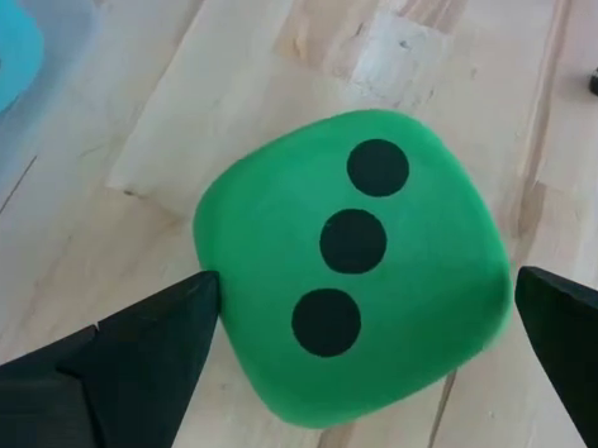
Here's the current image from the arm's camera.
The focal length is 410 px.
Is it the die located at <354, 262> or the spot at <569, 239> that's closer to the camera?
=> the die located at <354, 262>
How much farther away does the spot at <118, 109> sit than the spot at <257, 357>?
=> 9.9 centimetres
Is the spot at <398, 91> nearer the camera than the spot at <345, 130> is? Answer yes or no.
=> no
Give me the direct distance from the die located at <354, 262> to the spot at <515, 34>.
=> 18.6 centimetres
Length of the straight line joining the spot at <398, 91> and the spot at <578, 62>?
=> 10.2 centimetres
